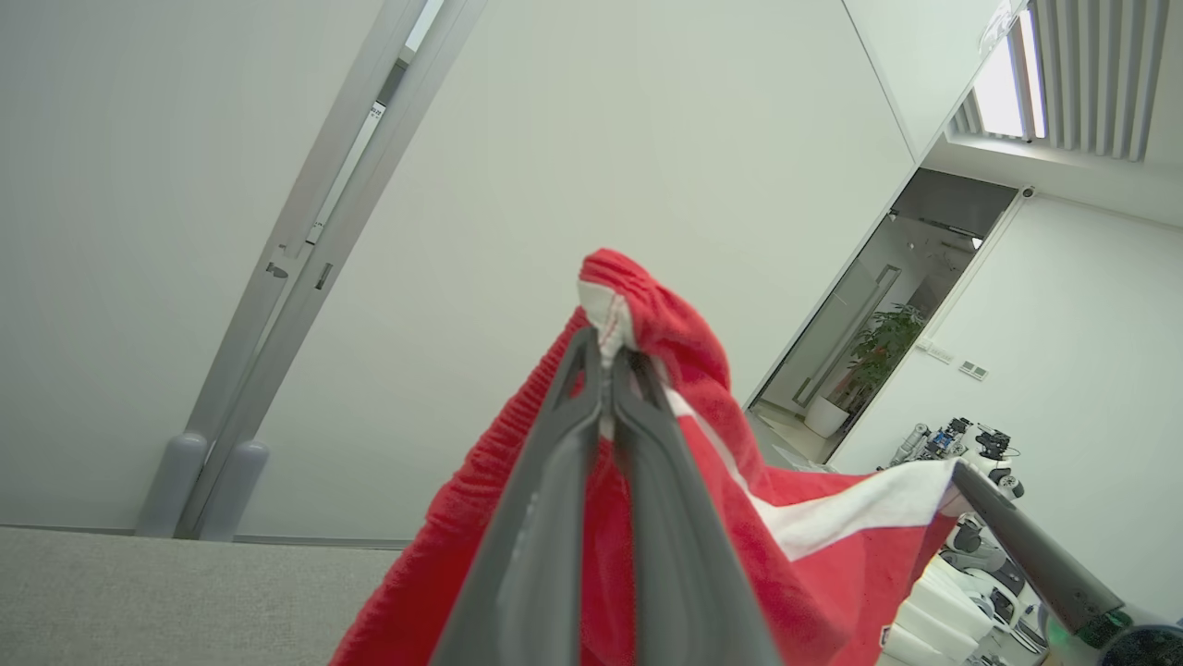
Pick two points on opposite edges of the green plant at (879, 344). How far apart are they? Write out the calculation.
Actual span ≈ 112.1 cm
Edges: (835, 406), (909, 305)
Span in the image = √((909 - 835)² + (406 - 305)²) = 125 px
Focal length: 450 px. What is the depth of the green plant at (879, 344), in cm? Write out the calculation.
Distance = focal length × actual span / span in the image = 450 × 112.1 / 125 = 403.6 cm
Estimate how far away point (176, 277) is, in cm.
44.3
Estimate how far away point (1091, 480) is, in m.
2.51
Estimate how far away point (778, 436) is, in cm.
393.2
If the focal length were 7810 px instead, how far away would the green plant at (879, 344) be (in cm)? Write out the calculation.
Distance = focal length × actual span / span in the image = 7810 × 112.1 / 125 = 7004.0 cm
